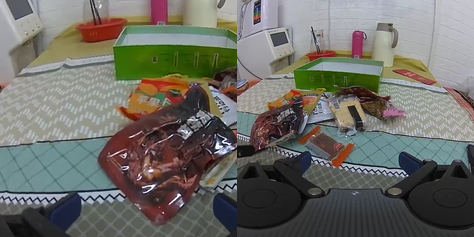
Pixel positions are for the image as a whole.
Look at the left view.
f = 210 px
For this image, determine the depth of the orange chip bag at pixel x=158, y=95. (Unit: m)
about 0.272 m
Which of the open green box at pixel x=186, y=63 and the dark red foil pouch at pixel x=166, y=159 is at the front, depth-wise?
the dark red foil pouch
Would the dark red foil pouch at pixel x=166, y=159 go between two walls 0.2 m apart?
yes
